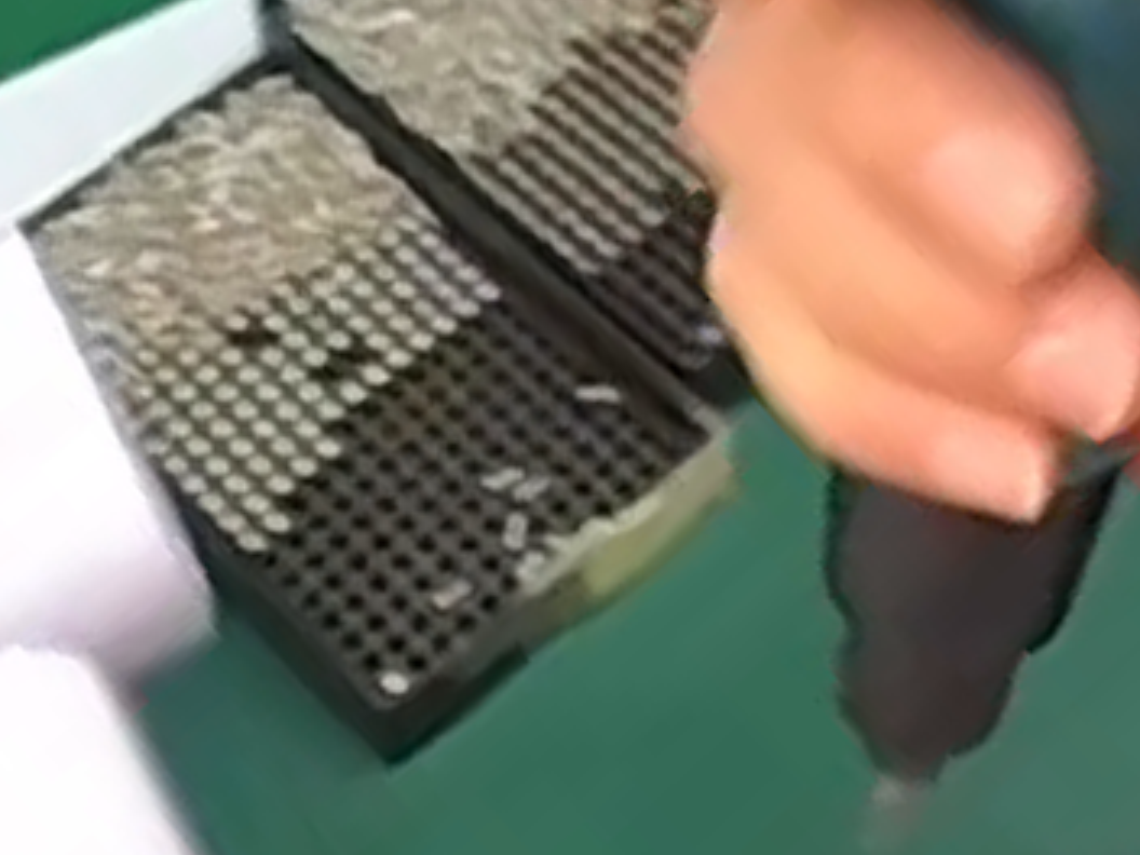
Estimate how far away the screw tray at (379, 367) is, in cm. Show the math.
Edges: (121, 151), (571, 625)
Physical span ≈ 13.1 cm
Span in pixels = √((571 - 121)² + (625 - 151)²) = 654 px
Focal length ≈ 2380 px
Depth = focal length × physical span / span in pixels = 2380 × 13.1 / 654 = 47.7 cm
